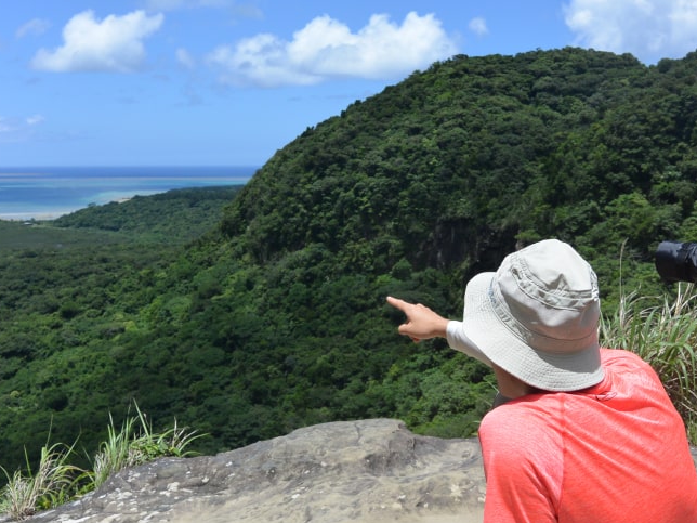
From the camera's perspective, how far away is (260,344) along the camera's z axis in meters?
26.4

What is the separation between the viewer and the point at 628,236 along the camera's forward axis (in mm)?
18395

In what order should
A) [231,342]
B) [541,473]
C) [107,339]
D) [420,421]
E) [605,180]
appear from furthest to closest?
1. [107,339]
2. [231,342]
3. [605,180]
4. [420,421]
5. [541,473]

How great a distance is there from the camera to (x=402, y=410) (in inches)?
768

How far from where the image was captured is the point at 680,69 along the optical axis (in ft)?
96.0

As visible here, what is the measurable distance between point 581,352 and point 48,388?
95.5ft

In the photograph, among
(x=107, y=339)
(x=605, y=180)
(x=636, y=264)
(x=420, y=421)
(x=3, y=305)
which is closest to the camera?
(x=636, y=264)

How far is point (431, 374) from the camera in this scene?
20687 millimetres

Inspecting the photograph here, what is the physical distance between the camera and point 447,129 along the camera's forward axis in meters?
32.8

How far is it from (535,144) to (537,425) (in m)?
28.8

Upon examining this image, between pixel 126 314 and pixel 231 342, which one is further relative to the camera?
pixel 126 314

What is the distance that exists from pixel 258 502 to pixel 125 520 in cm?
55

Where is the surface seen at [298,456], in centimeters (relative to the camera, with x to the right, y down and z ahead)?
(-23, 88, 359)

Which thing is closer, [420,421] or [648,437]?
[648,437]

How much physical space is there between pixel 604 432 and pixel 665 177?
20936mm

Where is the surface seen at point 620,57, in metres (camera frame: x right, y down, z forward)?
(14.05, -10.52, 39.09)

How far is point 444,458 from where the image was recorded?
3507mm

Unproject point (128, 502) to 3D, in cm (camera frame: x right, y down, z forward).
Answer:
(-94, 103, 346)

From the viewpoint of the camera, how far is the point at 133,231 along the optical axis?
75.3 m

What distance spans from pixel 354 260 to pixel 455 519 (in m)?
26.9

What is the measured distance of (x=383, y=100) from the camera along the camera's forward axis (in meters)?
38.5

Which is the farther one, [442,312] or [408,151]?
[408,151]

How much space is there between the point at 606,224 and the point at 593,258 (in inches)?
90.6
